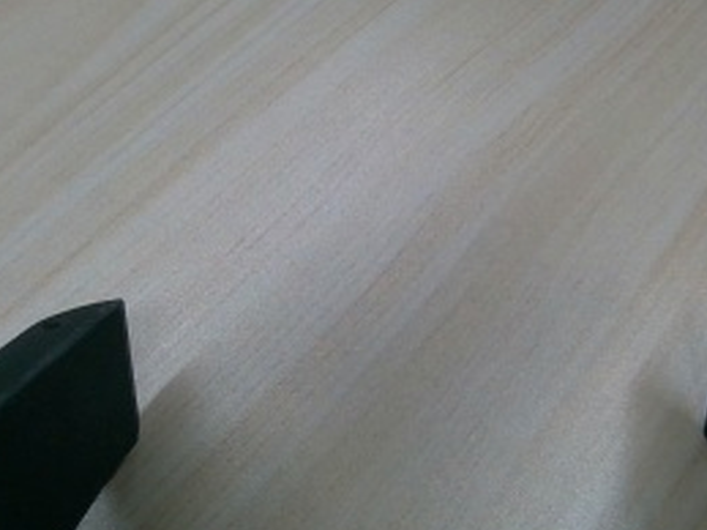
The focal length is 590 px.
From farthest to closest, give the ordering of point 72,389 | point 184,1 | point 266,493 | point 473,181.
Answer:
point 184,1, point 473,181, point 266,493, point 72,389

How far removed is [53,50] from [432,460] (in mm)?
129

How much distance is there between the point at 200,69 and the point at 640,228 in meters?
0.104

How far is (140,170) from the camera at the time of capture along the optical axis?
0.128 metres

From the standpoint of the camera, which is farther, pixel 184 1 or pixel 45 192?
pixel 184 1

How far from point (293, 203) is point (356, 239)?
0.051 ft

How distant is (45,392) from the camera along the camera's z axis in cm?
6.7

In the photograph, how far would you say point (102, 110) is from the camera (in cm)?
13.6

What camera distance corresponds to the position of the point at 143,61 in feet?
0.469

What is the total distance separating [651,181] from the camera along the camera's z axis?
0.407ft

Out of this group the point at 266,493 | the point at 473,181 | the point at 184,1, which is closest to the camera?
the point at 266,493

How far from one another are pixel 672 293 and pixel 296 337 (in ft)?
0.238

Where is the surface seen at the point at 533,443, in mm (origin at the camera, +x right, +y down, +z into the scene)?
(31, 31, 100)

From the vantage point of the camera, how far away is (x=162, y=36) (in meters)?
0.147

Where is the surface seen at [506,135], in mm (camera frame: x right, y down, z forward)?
(34, -29, 130)

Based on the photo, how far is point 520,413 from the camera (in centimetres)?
10.2

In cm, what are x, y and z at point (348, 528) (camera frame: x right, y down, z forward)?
(-0.1, 4.3, 9.4)

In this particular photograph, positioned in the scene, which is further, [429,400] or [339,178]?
[339,178]

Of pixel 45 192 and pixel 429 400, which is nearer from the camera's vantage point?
pixel 429 400

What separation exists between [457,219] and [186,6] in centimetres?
9.0

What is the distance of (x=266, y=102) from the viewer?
13.6 cm

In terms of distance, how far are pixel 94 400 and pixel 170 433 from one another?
28 millimetres

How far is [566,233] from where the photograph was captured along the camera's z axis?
0.119m
